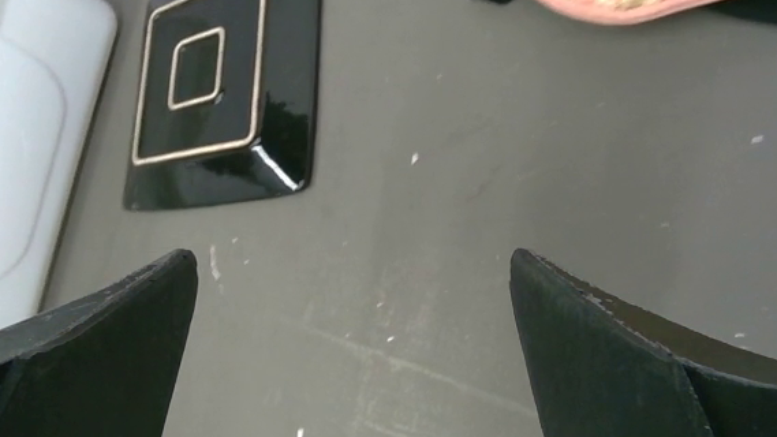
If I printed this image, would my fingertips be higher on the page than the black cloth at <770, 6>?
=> no
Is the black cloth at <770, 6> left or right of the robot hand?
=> right
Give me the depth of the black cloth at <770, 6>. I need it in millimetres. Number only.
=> 229
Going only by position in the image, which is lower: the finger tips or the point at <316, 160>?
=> the finger tips
